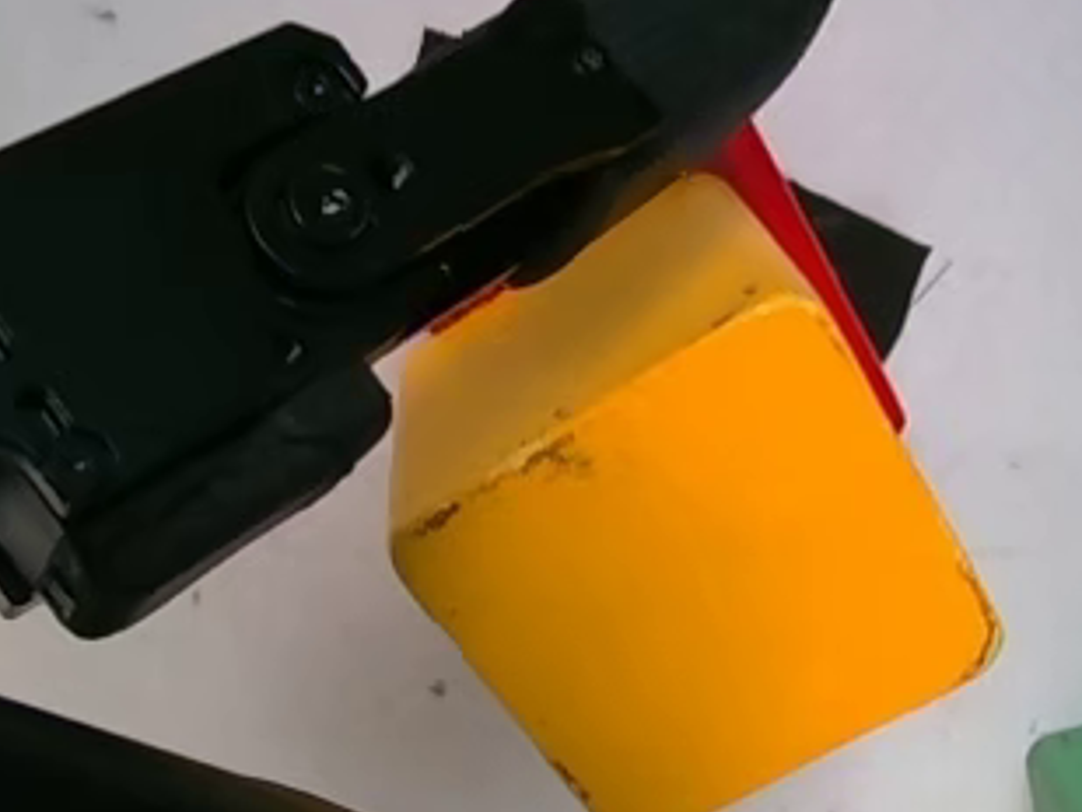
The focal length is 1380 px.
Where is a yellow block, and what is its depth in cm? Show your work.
Location: (667, 523)
Edge pixels: (463, 651), (873, 401)
Apparent size = √((873 − 463)² + (651 − 401)²) = 480 px
Physical size ≈ 4.6 cm
Depth = focal length × physical size ÷ apparent size = 1380 × 4.6 ÷ 480 = 13.2 cm
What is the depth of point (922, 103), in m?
0.21
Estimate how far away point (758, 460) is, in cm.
13.0
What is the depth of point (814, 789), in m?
0.27
